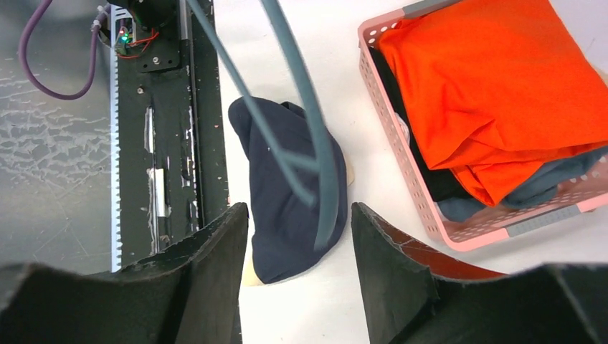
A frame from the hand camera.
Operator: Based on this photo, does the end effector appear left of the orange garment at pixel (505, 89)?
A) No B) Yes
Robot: B
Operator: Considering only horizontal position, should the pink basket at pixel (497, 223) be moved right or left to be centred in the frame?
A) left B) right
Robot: A
